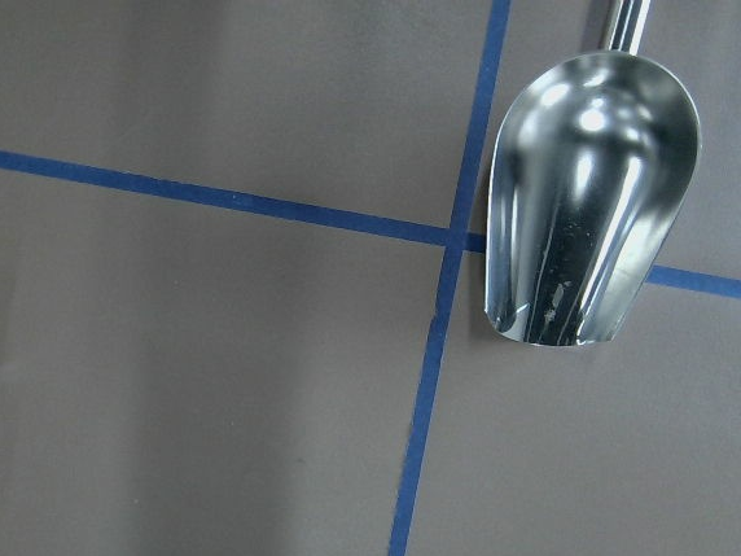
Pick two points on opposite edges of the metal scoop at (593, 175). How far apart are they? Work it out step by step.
True span ≈ 9.5 cm
Edge pixels: (499, 138), (678, 209)
Span in pixels = √((678 − 499)² + (209 − 138)²) = 193 px
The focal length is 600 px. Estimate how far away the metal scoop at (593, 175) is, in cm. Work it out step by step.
Distance = focal length × true span ÷ span in pixels = 600 × 9.5 ÷ 193 = 29.5 cm
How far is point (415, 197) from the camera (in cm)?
33.2
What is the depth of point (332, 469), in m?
0.34
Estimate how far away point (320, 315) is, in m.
0.34
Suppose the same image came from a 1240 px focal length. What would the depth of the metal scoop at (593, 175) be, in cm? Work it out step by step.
Distance = focal length × true span ÷ span in pixels = 1240 × 9.5 ÷ 193 = 61.0 cm
